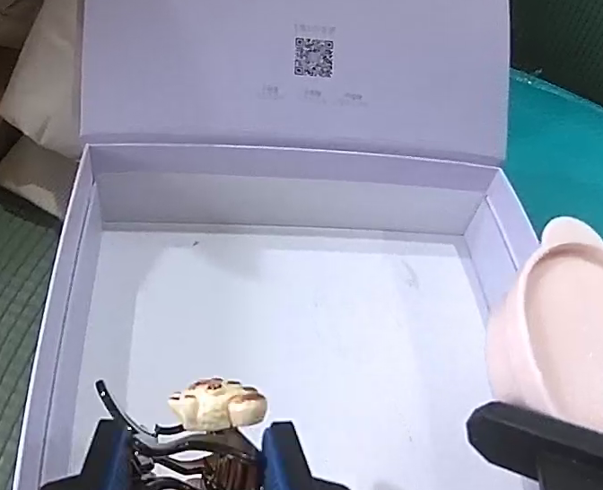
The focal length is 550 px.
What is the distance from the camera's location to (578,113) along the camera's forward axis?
50.1 cm

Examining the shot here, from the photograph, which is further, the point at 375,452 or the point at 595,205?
the point at 595,205

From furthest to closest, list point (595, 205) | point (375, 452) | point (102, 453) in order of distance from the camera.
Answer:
point (595, 205), point (375, 452), point (102, 453)

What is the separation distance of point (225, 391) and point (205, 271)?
0.143m

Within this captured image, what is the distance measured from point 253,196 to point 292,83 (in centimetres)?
6.1

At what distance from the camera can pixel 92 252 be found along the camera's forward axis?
24.9 cm

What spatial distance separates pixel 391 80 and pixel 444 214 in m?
0.078

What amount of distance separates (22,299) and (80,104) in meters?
0.099

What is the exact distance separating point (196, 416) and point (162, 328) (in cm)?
12.4

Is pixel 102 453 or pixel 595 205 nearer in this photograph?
pixel 102 453

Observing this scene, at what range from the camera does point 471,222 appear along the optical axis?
0.303m

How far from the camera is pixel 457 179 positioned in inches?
11.30

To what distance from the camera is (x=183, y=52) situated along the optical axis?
0.800 ft

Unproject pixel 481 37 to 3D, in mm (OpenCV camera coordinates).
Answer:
(104, -116, 283)

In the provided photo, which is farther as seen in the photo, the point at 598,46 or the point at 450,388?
the point at 598,46

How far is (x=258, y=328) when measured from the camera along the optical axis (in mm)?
252

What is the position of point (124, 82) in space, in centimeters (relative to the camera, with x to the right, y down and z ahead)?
(-7.9, -7.6, 23.6)

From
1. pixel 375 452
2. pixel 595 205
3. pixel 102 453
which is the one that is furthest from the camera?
pixel 595 205

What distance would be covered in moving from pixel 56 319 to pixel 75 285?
2.7 cm

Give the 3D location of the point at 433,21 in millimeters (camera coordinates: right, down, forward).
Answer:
(76, -122, 279)

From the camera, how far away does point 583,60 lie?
55.3 cm

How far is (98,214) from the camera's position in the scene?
259mm

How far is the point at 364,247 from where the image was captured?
0.295m
